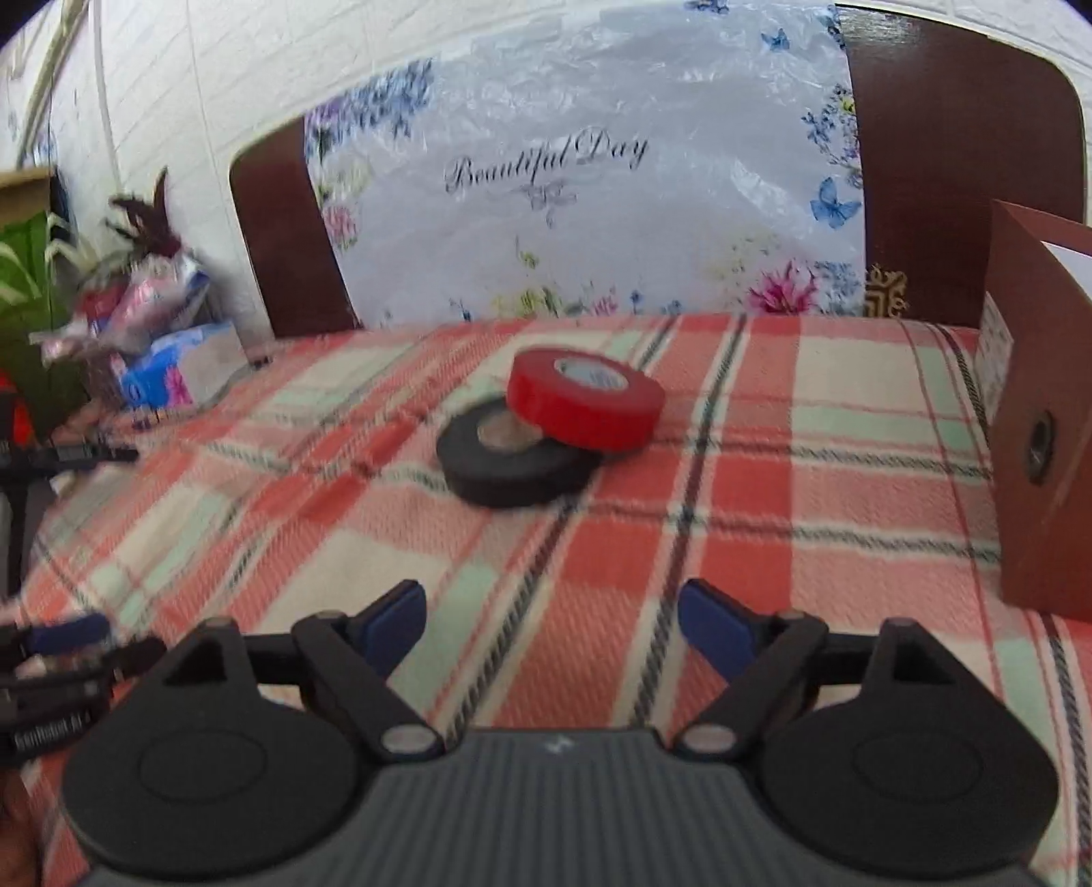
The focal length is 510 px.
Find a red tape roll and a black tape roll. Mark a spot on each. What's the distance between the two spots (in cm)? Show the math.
Red tape roll: pixel (589, 402), depth ≈ 20.0 cm
Black tape roll: pixel (544, 469), depth ≈ 20.1 cm
Difference across the image ≈ 3.2 cm
Depth difference = 20.1 − 20.0 = 0.1 cm
Straight-line distance = √(difference across the image² + depth difference²) = √(3.2² + 0.1²) = 3.2 cm
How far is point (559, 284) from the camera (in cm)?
38.6
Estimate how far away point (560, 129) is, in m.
0.307
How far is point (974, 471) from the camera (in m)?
0.171
